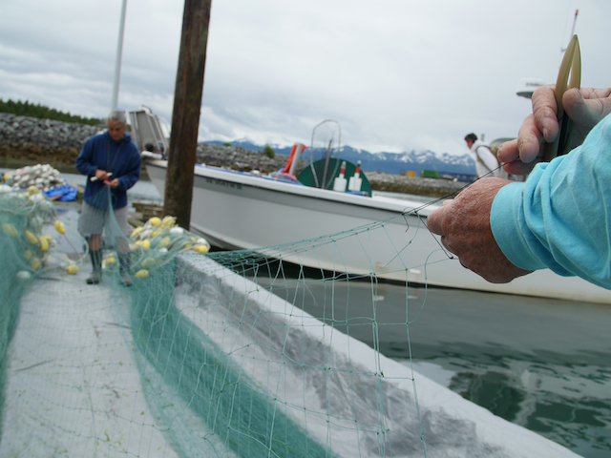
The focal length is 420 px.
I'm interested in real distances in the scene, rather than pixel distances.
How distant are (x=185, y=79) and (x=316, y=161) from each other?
11.1ft

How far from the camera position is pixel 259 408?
2.00 metres

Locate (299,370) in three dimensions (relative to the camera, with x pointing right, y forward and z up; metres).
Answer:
(-0.04, 2.44, -0.82)

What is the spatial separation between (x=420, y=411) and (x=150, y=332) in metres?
1.66

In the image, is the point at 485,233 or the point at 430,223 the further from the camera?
the point at 430,223

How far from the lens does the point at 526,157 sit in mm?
960

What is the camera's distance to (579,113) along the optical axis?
0.95 meters

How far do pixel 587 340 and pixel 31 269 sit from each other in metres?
5.52

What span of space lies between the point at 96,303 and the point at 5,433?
5.63 feet

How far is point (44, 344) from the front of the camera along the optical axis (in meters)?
2.59

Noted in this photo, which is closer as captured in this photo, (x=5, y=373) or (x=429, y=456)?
(x=429, y=456)

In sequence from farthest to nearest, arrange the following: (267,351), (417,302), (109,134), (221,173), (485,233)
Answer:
(221,173) > (417,302) > (109,134) > (267,351) > (485,233)

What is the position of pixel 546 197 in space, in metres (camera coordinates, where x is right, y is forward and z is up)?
(0.40, 0.71, 0.05)

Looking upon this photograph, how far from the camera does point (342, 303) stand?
4.90 meters

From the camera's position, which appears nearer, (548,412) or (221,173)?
(548,412)

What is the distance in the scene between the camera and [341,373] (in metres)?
2.18

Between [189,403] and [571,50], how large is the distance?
1944 millimetres

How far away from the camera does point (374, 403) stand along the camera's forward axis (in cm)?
200

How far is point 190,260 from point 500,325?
11.8 feet

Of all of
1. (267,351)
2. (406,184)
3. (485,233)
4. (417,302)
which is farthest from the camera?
(406,184)

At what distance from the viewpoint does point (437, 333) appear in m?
4.29

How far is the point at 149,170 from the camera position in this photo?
845 cm

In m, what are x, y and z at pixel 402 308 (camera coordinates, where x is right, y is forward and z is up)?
(1.15, 5.02, -0.95)
